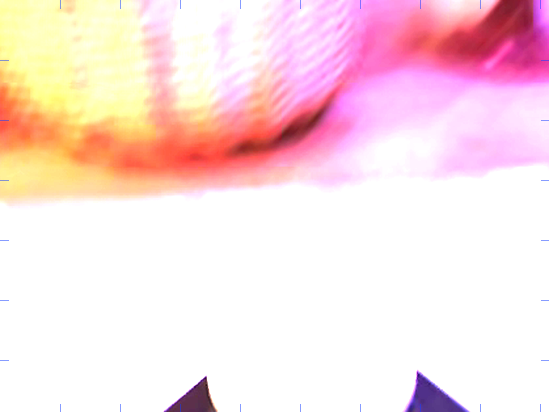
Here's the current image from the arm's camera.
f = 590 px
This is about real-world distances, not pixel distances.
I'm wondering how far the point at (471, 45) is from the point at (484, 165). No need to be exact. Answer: Around 7 inches
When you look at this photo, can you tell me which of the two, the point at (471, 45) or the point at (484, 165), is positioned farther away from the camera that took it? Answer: The point at (471, 45)
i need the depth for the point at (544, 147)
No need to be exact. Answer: Around 15 inches
